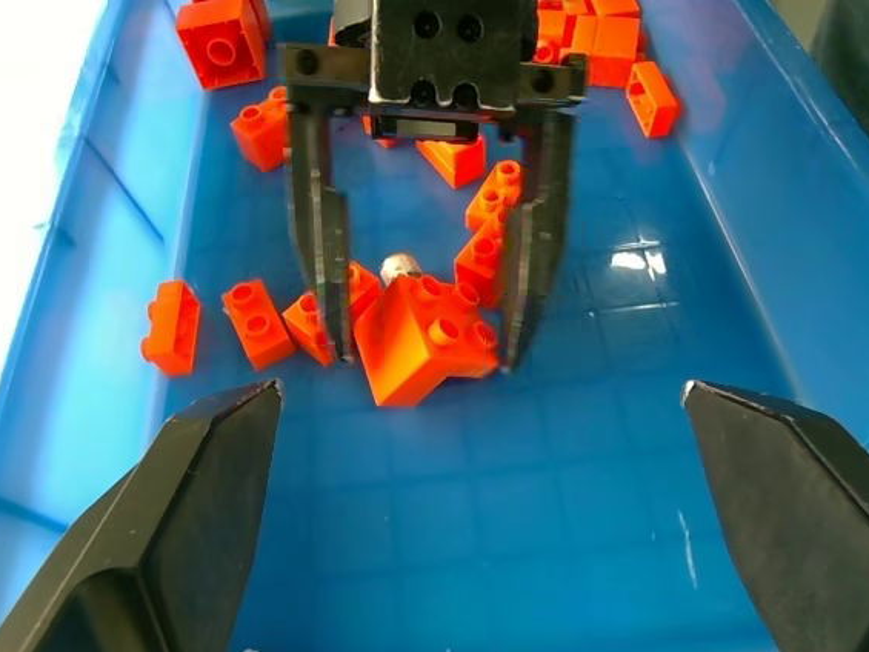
<question>To tow the orange brick at (251, 308) toward the nearer side edge of the picture, do you pull it left?</question>
<answer>yes</answer>
<question>Would swinging the camera right bring the orange brick at (251, 308) closer to the middle of the image?</question>
<answer>no</answer>
